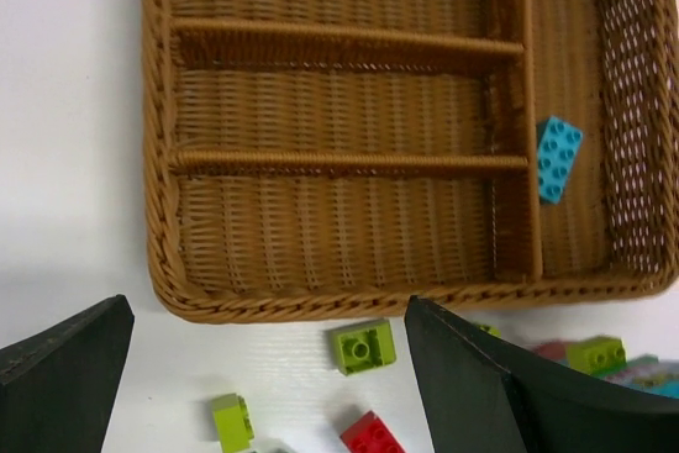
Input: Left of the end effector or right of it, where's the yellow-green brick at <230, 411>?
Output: Left.
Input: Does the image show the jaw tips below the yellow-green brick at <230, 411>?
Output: No.
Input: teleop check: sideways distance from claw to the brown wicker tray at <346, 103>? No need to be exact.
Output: 2 inches right.
